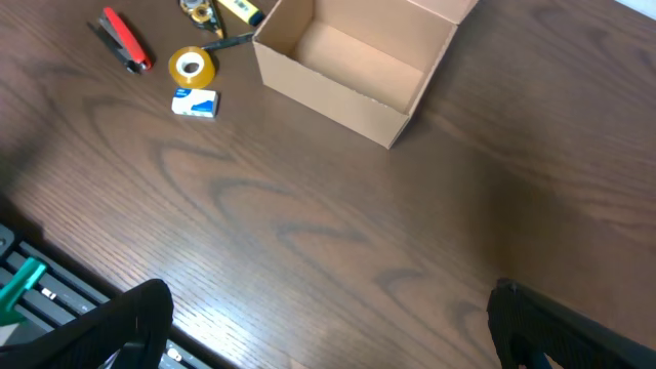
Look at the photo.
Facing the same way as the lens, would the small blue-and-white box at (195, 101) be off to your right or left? left
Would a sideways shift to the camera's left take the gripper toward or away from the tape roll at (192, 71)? toward
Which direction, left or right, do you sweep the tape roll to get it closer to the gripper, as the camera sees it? right
